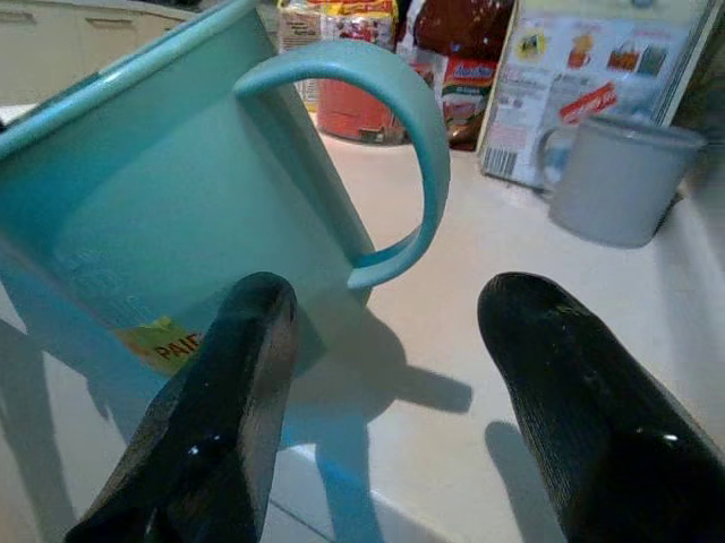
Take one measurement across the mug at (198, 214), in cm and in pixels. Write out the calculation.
Physical span ≈ 9.4 cm
Endpoints: (62, 291), (427, 87)
Span in the image = √((427 − 62)² + (291 − 87)²) = 418 px
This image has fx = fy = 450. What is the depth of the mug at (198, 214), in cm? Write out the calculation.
Distance = focal length × physical span ÷ span in the image = 450 × 9.4 ÷ 418 = 10.1 cm
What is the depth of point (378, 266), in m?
0.13
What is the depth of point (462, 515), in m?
0.13
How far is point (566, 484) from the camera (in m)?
0.07
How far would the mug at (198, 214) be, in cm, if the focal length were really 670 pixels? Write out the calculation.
Distance = focal length × physical span ÷ span in the image = 670 × 9.4 ÷ 418 = 15.1 cm
